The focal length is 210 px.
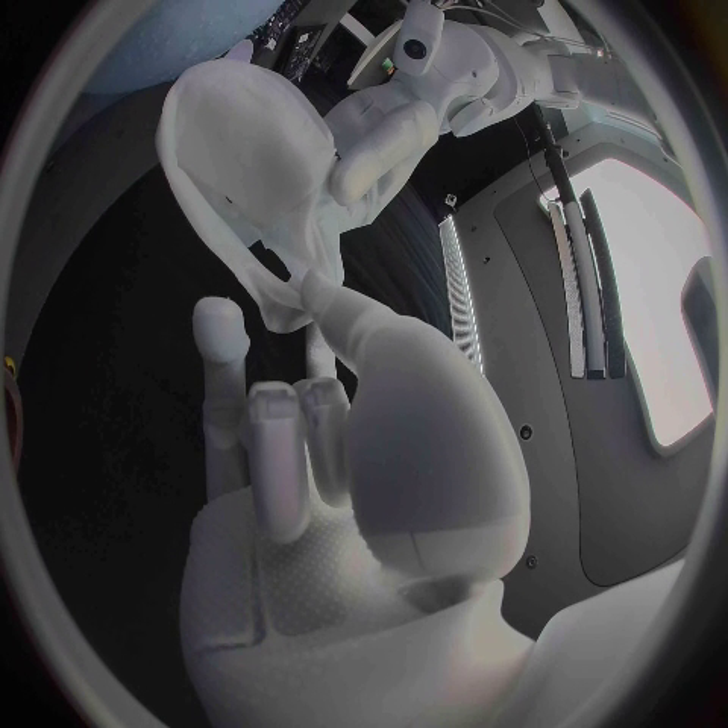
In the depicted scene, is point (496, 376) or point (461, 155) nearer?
point (496, 376)

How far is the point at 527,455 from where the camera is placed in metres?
0.895

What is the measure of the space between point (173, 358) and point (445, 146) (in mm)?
3028

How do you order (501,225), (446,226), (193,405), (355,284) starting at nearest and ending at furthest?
(193,405) → (355,284) → (501,225) → (446,226)

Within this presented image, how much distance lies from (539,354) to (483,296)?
682 mm

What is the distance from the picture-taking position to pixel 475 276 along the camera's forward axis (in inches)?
67.30

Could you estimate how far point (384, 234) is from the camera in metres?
1.189

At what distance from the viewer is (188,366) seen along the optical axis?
37.6cm

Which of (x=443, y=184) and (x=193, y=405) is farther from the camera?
(x=443, y=184)

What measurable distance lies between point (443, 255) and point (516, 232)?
829mm

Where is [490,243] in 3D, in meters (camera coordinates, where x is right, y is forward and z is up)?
(1.336, 1.681, 0.972)

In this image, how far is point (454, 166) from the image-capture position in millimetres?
1989

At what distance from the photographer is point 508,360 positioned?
3.948 ft

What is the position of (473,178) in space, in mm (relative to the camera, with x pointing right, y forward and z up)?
(1507, 2001, 1937)

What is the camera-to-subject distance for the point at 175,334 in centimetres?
36.3

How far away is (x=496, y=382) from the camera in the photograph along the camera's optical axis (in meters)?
1.218

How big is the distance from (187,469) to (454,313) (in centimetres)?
184.6
